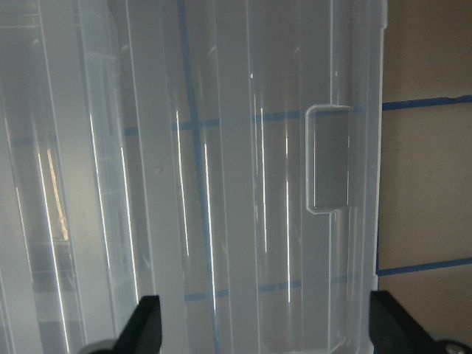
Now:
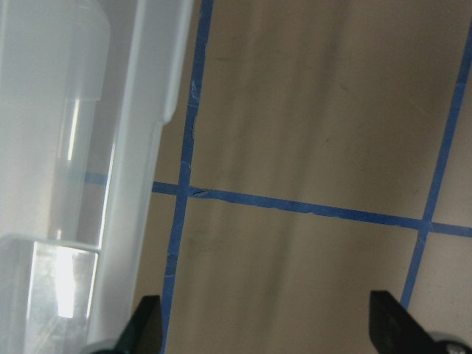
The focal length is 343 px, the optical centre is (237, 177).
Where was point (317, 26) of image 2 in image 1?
out of view
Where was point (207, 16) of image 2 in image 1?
out of view
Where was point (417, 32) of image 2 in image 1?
out of view
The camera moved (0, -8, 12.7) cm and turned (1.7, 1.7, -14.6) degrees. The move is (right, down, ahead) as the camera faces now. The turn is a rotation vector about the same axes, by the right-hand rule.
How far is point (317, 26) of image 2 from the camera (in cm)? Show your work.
In image 1: out of view, so can't triangulate
Depth ~ 29.6 cm
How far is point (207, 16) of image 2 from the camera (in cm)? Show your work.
In image 1: out of view, so can't triangulate
Depth ~ 28.8 cm
